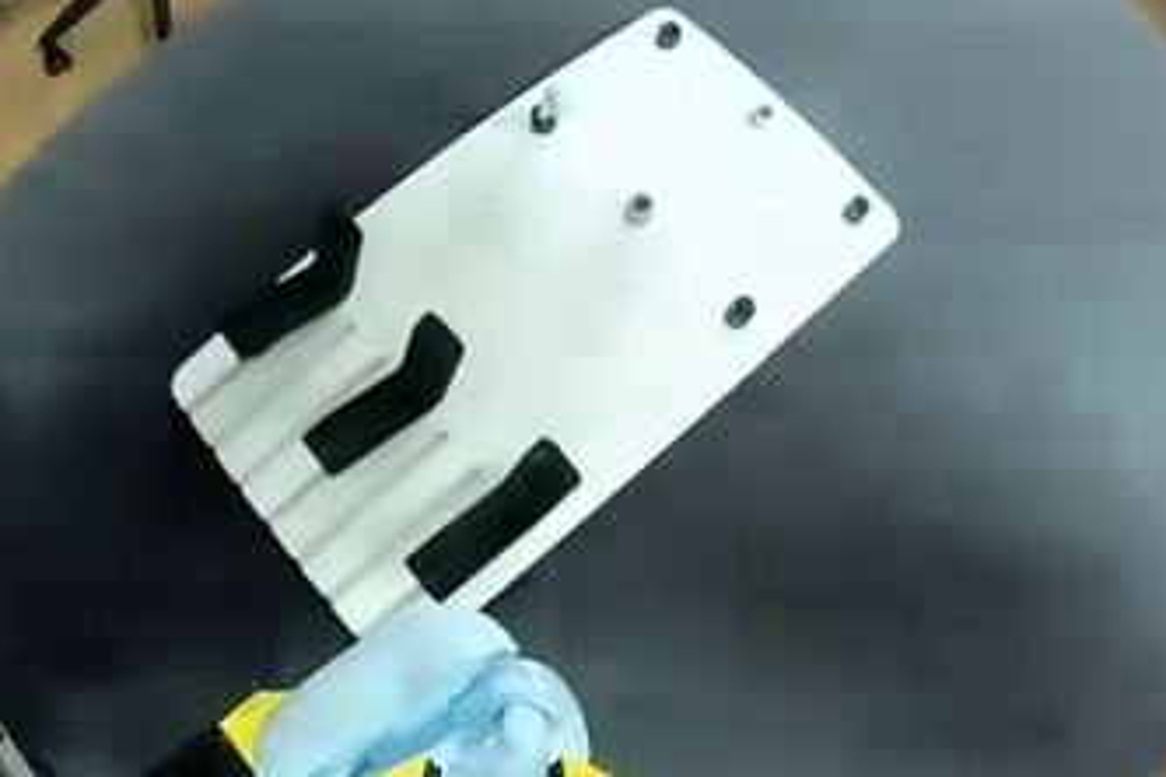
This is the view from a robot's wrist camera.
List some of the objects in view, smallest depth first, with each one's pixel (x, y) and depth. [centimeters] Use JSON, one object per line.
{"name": "black plastic part", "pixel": [544, 477], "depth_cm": 25.2}
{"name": "black plastic part", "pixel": [432, 358], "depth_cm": 26.1}
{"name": "black plastic part", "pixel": [288, 306], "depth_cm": 27.5}
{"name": "white plastic board", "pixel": [639, 229], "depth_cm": 29.3}

